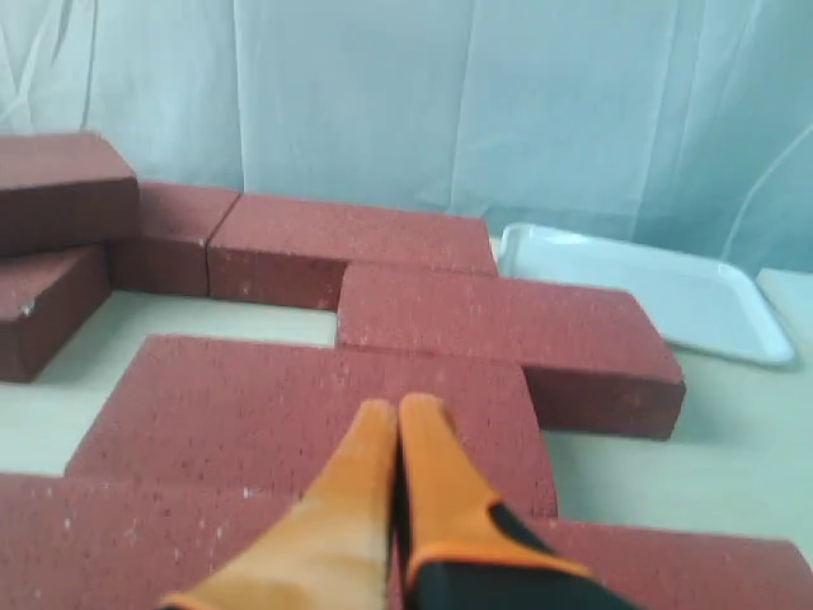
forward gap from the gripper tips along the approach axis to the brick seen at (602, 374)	26.0 cm
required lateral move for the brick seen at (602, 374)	right
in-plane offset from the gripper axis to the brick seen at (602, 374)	right: 13.2 cm and down: 13.0 cm
